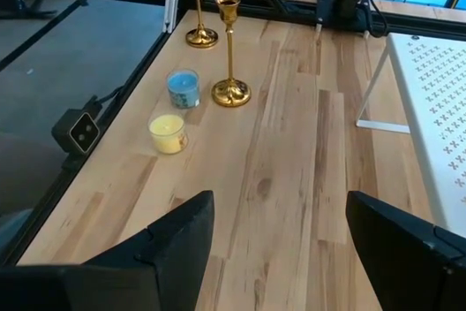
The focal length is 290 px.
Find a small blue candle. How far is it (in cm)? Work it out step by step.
Position in the image: (184, 78)
Edge pixels: (182, 70), (185, 108)
Size in the image = √((185 − 182)² + (108 − 70)²) = 38 px
Physical size ≈ 6.3 cm
Depth = focal length × physical size ÷ size in the image = 290 × 6.3 ÷ 38 = 48.1 cm
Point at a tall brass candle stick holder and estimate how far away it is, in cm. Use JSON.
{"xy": [230, 89], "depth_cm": 47.9}
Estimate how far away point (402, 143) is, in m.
0.447
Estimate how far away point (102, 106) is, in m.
0.433
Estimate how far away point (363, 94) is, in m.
0.514
